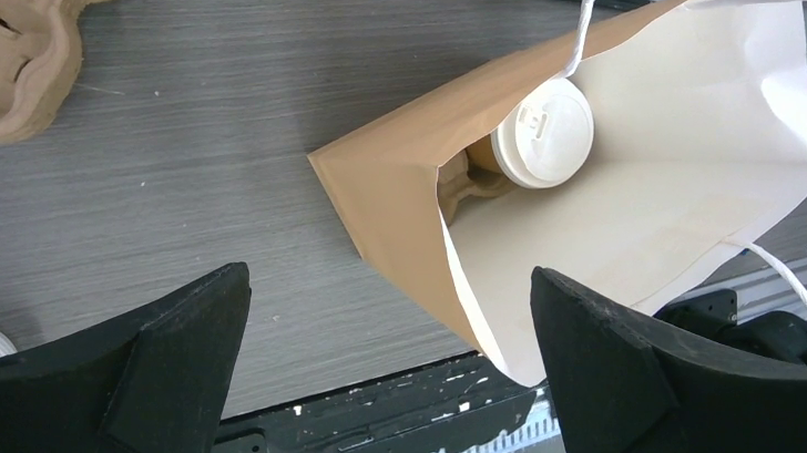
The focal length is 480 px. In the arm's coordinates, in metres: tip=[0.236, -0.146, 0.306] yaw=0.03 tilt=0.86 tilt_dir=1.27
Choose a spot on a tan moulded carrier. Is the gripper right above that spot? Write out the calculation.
Tan moulded carrier: at (463, 179)
Spot straight below the gripper: (275, 216)
Error right in the image ≈ 0.167 m
Error up in the image ≈ 0.032 m
Image right, in the arm's axes = (cos(yaw), sin(yaw)) = (cos(0.03), sin(0.03)) = (1.000, 0.030)
Image up, in the arm's axes = (-sin(yaw), cos(yaw)) = (-0.030, 1.000)
Move = error right × image right + error up × image up = 0.167 × (1.000, 0.030) + 0.032 × (-0.030, 1.000) = (0.166, 0.037) m
Target = tip + move = (0.236, -0.146) + (0.166, 0.037) = (0.402, -0.109) m
Distance to move = √(0.166² + 0.037²) = 0.170 m
Lined up (within 0.02 m)? 0.170 ≥ 0.02, so no
